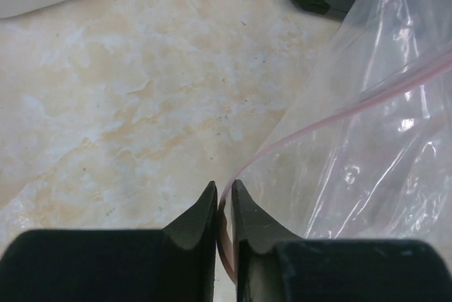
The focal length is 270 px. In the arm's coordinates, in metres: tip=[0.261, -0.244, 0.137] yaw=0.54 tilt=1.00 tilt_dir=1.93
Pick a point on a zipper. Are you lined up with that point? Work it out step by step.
Zipper: at (344, 110)
Going straight down, the gripper lands at: (193, 183)
Error right in the image ≈ 0.181 m
Error up in the image ≈ 0.086 m
Image right, in the arm's axes = (cos(yaw), sin(yaw)) = (cos(0.54), sin(0.54)) = (0.858, 0.514)
Image up, in the arm's axes = (-sin(yaw), cos(yaw)) = (-0.514, 0.858)
Move = error right × image right + error up × image up = 0.181 × (0.858, 0.514) + 0.086 × (-0.514, 0.858) = (0.111, 0.167) m
Target = tip + move = (0.261, -0.244) + (0.111, 0.167) = (0.372, -0.077) m
Length of the move = √(0.111² + 0.167²) = 0.201 m
Lined up (within 0.02 m)? 0.201 ≥ 0.02, so no
